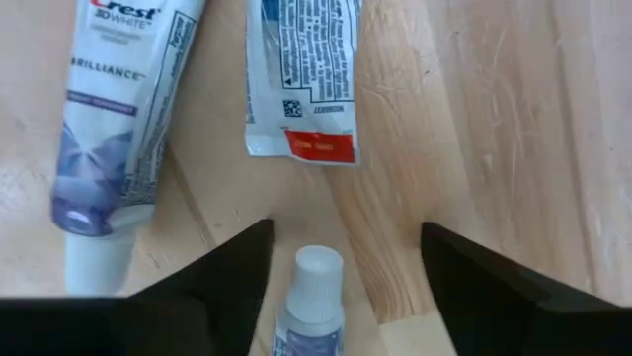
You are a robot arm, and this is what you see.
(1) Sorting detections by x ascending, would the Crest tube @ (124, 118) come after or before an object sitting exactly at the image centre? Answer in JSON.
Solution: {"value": "before"}
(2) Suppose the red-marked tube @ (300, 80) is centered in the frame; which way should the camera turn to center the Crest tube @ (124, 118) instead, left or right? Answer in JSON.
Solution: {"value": "left"}
